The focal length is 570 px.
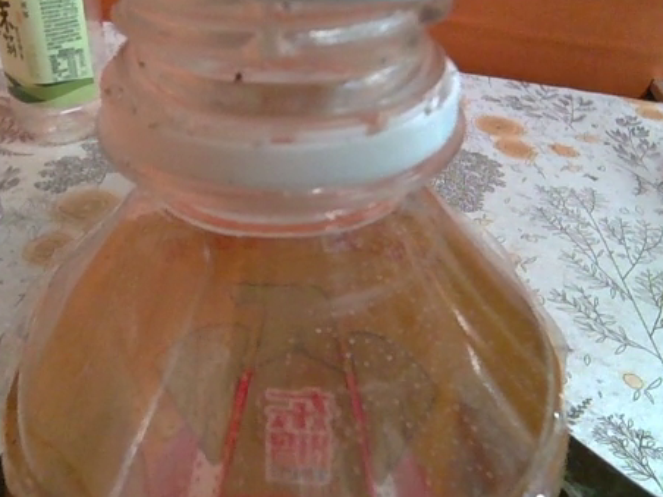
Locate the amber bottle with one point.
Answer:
(285, 343)

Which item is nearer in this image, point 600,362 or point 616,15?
point 600,362

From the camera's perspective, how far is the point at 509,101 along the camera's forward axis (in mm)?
521

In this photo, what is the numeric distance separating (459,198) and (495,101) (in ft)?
0.614

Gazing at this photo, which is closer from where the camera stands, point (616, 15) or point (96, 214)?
point (96, 214)

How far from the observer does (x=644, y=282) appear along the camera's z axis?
0.319 meters

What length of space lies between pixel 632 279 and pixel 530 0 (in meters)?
0.364

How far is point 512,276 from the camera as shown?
0.306 metres

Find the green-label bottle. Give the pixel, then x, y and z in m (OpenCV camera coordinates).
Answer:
[34, 22], at (-0.183, -0.139, 0.330)

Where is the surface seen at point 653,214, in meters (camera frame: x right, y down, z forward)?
(0.204, -0.022, 0.379)

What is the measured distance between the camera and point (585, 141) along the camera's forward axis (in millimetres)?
464

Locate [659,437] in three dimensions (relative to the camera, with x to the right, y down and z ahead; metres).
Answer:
(0.127, 0.073, 0.238)

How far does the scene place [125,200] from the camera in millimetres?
332

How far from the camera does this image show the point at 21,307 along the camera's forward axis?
25.6cm

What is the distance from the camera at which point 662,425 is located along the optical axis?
0.796 ft

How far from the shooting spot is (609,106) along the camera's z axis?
534 mm

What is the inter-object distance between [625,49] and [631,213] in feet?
0.956

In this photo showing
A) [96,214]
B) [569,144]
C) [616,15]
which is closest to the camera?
[96,214]

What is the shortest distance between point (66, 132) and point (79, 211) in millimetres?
96
